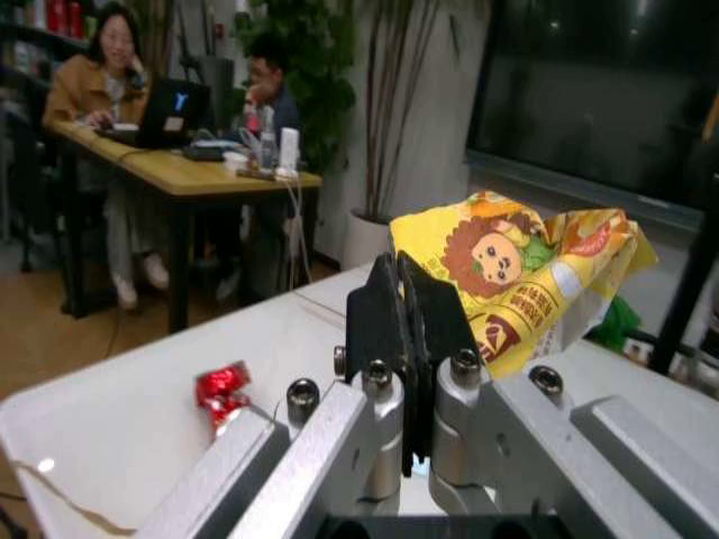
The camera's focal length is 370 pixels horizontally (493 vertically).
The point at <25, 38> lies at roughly 2.21 m from the camera.
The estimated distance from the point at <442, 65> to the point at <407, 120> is 0.35 m.
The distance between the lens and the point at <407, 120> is 2.57 m.
